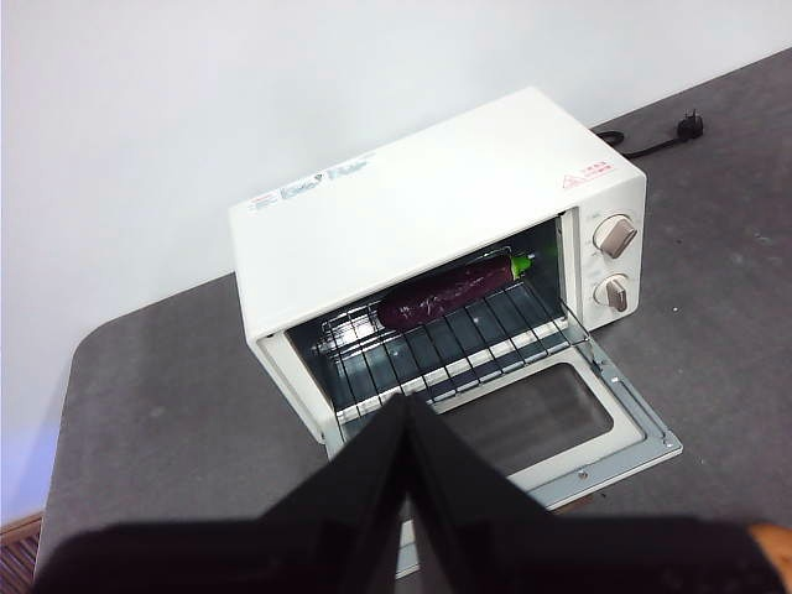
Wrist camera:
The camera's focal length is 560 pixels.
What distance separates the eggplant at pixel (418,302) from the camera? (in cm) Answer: 55.5cm
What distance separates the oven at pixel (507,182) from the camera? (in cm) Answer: 50.4cm
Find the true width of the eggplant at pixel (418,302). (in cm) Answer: 3.7cm
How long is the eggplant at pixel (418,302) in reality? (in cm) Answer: 16.8cm
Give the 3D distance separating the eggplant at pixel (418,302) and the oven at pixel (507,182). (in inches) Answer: 5.6in
